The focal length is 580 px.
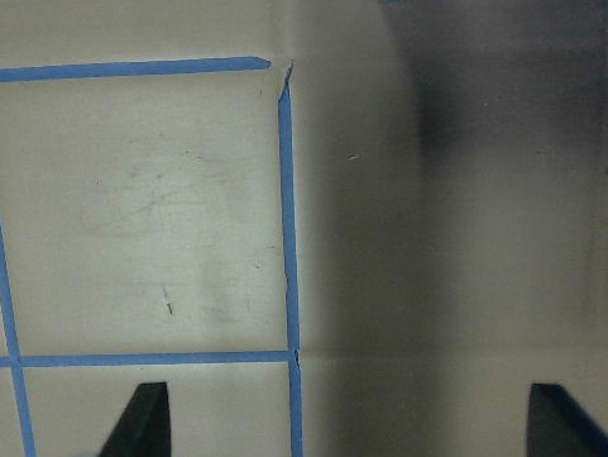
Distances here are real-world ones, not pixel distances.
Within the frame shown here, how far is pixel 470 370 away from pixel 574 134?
0.677ft

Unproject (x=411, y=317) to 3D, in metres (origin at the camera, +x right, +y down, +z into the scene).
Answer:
(0.088, 0.073, 0.486)

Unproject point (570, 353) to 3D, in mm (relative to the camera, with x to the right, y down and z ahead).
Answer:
(219, 103, 490)

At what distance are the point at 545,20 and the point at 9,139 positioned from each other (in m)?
0.420

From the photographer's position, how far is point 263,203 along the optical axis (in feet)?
1.526

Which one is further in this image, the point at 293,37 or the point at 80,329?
the point at 80,329

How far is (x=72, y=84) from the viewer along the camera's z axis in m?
0.446

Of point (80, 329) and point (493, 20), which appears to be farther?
point (80, 329)

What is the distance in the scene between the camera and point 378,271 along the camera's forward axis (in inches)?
18.78

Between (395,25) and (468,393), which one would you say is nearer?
(395,25)

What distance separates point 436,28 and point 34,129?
320mm

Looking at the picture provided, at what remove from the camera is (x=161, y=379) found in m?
0.506

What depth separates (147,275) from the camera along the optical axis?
48.3cm

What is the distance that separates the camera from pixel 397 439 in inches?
20.23

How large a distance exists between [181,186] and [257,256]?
8.3 centimetres

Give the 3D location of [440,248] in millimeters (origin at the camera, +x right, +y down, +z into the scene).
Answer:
(109, 16, 471)

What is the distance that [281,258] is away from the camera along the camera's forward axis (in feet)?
1.563

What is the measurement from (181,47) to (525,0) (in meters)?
0.255

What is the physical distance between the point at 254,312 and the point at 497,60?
0.273 meters

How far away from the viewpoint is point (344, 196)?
0.462 meters

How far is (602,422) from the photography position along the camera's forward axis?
1.654 ft
